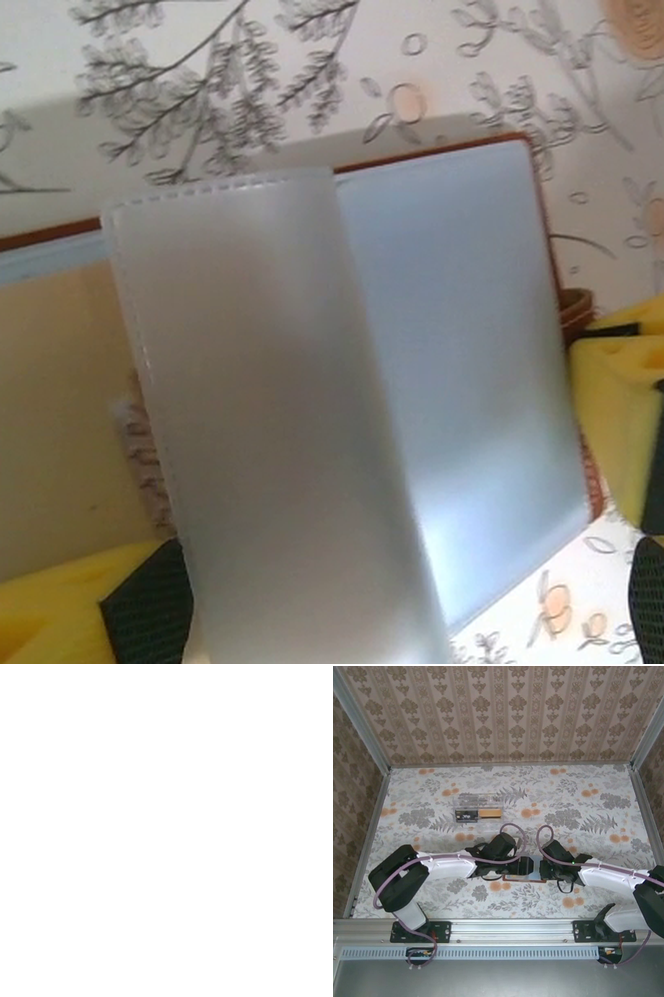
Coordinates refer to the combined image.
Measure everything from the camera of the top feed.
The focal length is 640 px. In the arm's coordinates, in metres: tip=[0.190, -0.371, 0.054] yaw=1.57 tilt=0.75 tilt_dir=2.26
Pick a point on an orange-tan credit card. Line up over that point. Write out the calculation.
Orange-tan credit card: at (19, 417)
Spot straight below the gripper: (362, 545)
Error right in the image ≈ -0.047 m
Error up in the image ≈ 0.023 m
Image right, in the arm's axes = (cos(yaw), sin(yaw)) = (cos(1.57), sin(1.57)) = (0.001, 1.000)
Image up, in the arm's axes = (-sin(yaw), cos(yaw)) = (-1.000, 0.001)
Move = error right · image right + error up · image up = -0.047 · (0.001, 1.000) + 0.023 · (-1.000, 0.001) = (-0.023, -0.047) m
Target = tip + move = (0.190, -0.371) + (-0.023, -0.047) = (0.167, -0.418) m
Distance to move = √((-0.023)² + (-0.047)²) = 0.052 m
Lined up to begin with (within 0.02 m)? 0.052 ≥ 0.02, so no
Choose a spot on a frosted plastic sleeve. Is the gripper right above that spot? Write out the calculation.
Frosted plastic sleeve: at (280, 451)
Spot straight below the gripper: (362, 545)
Error right in the image ≈ -0.013 m
Error up in the image ≈ 0.017 m
Image right, in the arm's axes = (cos(yaw), sin(yaw)) = (cos(1.57), sin(1.57)) = (0.001, 1.000)
Image up, in the arm's axes = (-sin(yaw), cos(yaw)) = (-1.000, 0.001)
Move = error right · image right + error up · image up = -0.013 · (0.001, 1.000) + 0.017 · (-1.000, 0.001) = (-0.017, -0.013) m
Target = tip + move = (0.190, -0.371) + (-0.017, -0.013) = (0.173, -0.384) m
Distance to move = √((-0.017)² + (-0.013)²) = 0.021 m
Lined up (within 0.02 m)? 0.021 ≥ 0.02, so no
